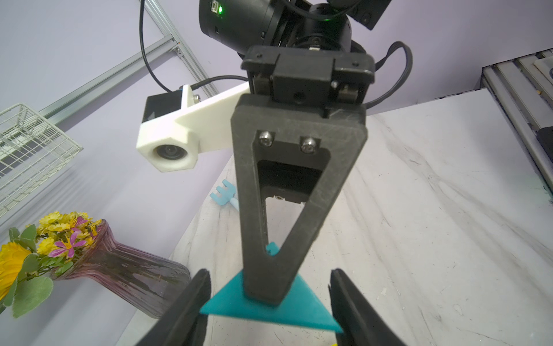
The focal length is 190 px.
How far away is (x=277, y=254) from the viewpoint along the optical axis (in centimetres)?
8.0

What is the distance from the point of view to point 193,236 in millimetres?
550

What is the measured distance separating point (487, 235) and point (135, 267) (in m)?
0.551

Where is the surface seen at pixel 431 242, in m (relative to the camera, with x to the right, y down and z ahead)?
(0.225, 0.096, 0.274)

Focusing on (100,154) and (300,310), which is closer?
(300,310)

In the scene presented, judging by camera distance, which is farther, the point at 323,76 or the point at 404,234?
the point at 404,234

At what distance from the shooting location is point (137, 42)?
0.548 m

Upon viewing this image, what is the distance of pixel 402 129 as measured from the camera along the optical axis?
434mm

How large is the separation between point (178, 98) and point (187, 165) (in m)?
0.045

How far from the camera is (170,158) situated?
5.62 inches

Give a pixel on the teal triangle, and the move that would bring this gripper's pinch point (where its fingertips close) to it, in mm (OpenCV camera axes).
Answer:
[301, 308], offset (12, 1, -19)

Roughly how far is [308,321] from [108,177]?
573mm

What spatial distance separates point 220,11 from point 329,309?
1.157 feet

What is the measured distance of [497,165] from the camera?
297 mm

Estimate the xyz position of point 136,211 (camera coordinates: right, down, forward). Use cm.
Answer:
(-35.7, 10.2, 51.1)

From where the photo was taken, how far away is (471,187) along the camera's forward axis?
294mm

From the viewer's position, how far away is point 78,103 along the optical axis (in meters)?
0.429

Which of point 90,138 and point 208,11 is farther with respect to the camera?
point 90,138
